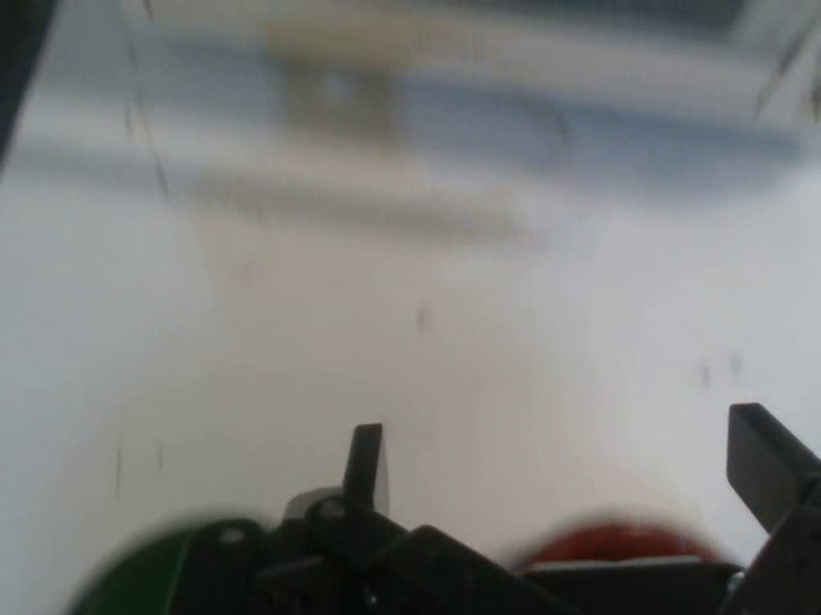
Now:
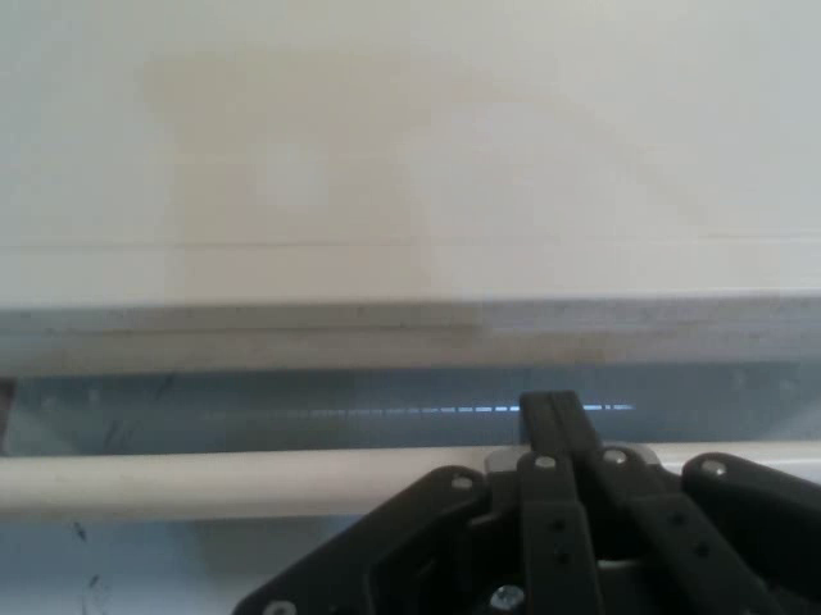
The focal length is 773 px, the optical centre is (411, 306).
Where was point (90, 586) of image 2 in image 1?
[134, 95]
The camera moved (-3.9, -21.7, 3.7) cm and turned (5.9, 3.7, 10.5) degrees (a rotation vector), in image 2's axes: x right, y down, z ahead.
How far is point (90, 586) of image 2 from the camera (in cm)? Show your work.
Same point in image 1: (134, 95)
Lens distortion: small
With the camera's turn undone = (134, 95) rotated by (-5.9, -3.7, -10.5) degrees = (55, 232)
Parallax in y = 232 - 586 = -354 px
Pixels from centre = 232 - 306 = -74 px
Depth = (focal length * move down - pixels from centre * move ahead) / parallax = (773 * (-21.7) - (-74) * 3.7) / (-354) = (-16774.1 - (-273.8)) / (-354) = -16500.3 / (-354) = 46.6 cm
